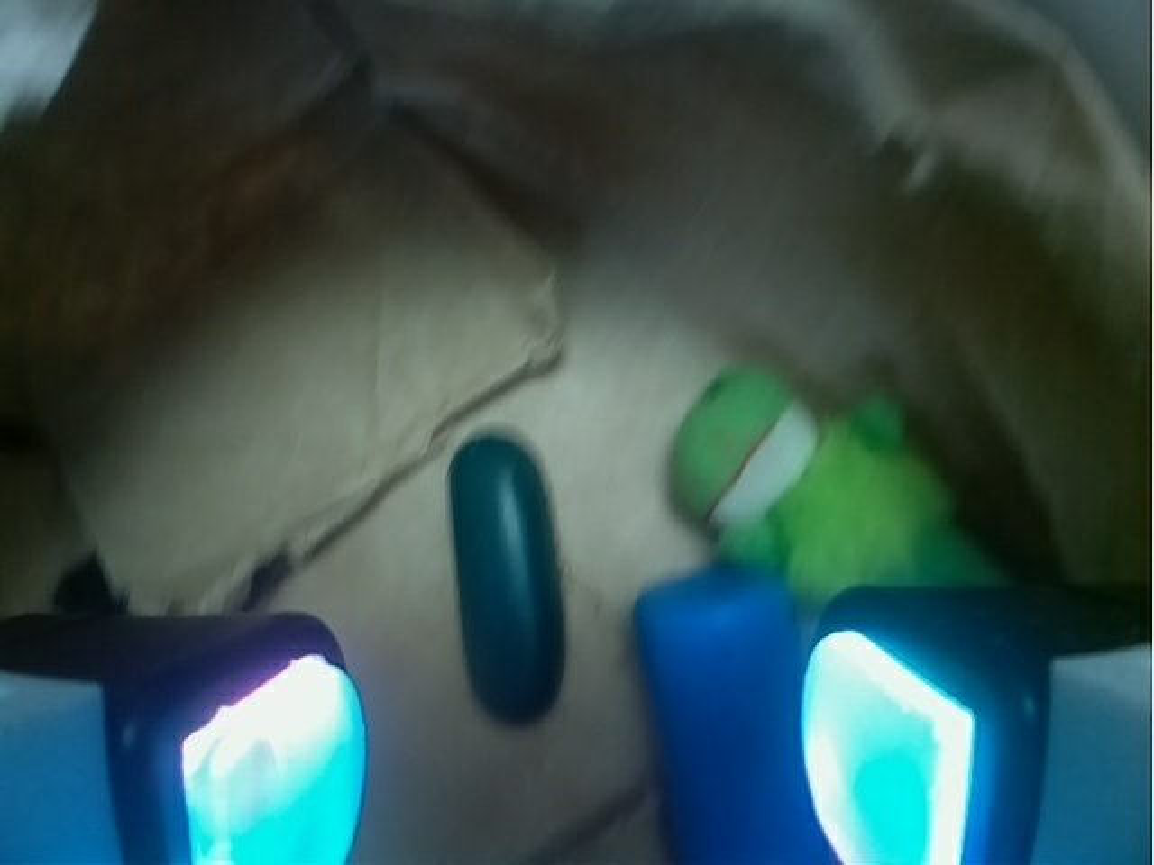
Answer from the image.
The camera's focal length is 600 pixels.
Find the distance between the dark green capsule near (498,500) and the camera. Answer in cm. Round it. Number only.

15

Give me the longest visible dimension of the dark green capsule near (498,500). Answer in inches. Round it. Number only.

3

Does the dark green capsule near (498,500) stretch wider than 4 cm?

No

